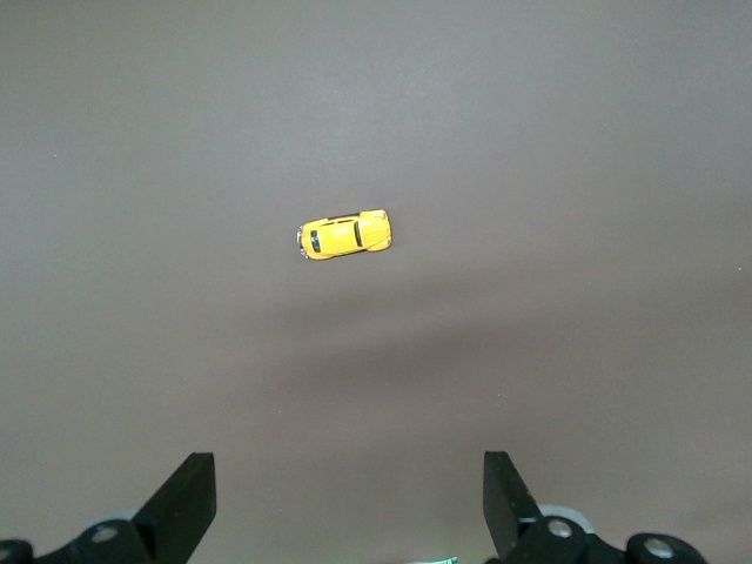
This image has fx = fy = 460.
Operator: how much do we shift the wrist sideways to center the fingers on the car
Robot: 31 millimeters to the left
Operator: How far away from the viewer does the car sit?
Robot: around 519 millimeters
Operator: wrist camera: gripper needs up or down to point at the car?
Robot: up
